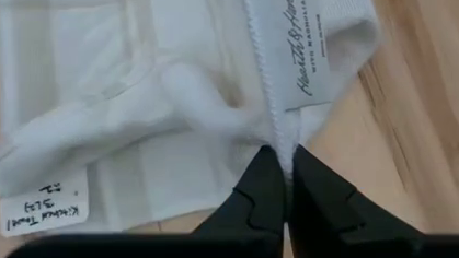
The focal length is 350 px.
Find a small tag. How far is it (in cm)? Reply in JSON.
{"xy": [49, 208], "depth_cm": 19.8}
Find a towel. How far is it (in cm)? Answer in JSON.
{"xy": [89, 83], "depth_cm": 21.1}
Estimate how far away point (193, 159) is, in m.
0.214
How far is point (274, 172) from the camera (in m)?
0.083
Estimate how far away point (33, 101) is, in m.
0.205
